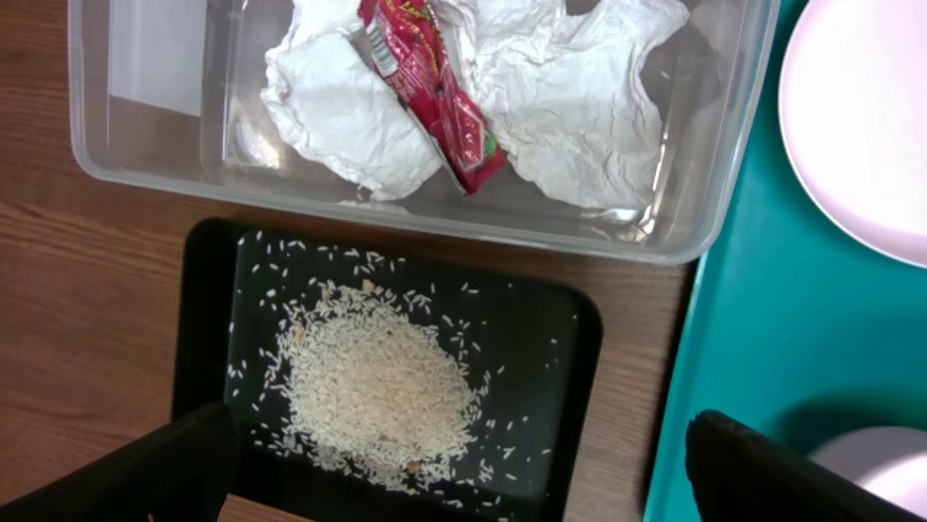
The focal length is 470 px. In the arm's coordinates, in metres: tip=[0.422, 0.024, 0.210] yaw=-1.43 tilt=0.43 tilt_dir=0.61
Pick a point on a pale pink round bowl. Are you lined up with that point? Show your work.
Pale pink round bowl: at (855, 65)
Spot straight below the gripper: (528, 290)
Error right in the picture: about 0.171 m
Error up in the picture: about 0.127 m
Picture right, in the arm's axes = (cos(yaw), sin(yaw)) = (cos(-1.43), sin(-1.43)) = (0.140, -0.990)
Picture up, in the arm's axes = (-sin(yaw), cos(yaw)) = (0.990, 0.140)
Move = error right * picture right + error up * picture up = 0.171 * (0.140, -0.990) + 0.127 * (0.990, 0.140) = (0.150, -0.152) m
Target = tip + move = (0.422, 0.024) + (0.150, -0.152) = (0.572, -0.128) m
Distance to move = sqrt(0.150^2 + (-0.152)^2) = 0.214 m
Lined up (within 0.02 m)? 0.214 >= 0.02, so no
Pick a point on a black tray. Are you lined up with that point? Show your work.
Black tray: at (532, 312)
Spot straight below the gripper: (528, 290)
Error right in the picture: about 0.003 m
Error up in the picture: about -0.015 m
Picture right, in the arm's axes = (cos(yaw), sin(yaw)) = (cos(-1.43), sin(-1.43)) = (0.140, -0.990)
Picture up, in the arm's axes = (-sin(yaw), cos(yaw)) = (0.990, 0.140)
Move = error right * picture right + error up * picture up = 0.003 * (0.140, -0.990) + (-0.015) * (0.990, 0.140) = (-0.014, -0.005) m
Target = tip + move = (0.422, 0.024) + (-0.014, -0.005) = (0.408, 0.019) m
Distance to move = sqrt((-0.014)^2 + (-0.005)^2) = 0.015 m
Lined up (within 0.02 m)? 0.015 < 0.02, so yes
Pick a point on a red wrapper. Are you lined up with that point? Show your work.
Red wrapper: at (407, 44)
Spot straight below the gripper: (528, 290)
Error right in the picture: about -0.070 m
Error up in the picture: about 0.143 m
Picture right, in the arm's axes = (cos(yaw), sin(yaw)) = (cos(-1.43), sin(-1.43)) = (0.140, -0.990)
Picture up, in the arm's axes = (-sin(yaw), cos(yaw)) = (0.990, 0.140)
Move = error right * picture right + error up * picture up = -0.070 * (0.140, -0.990) + 0.143 * (0.990, 0.140) = (0.132, 0.089) m
Target = tip + move = (0.422, 0.024) + (0.132, 0.089) = (0.554, 0.113) m
Distance to move = sqrt(0.132^2 + 0.089^2) = 0.159 m
Lined up (within 0.02 m)? 0.159 >= 0.02, so no
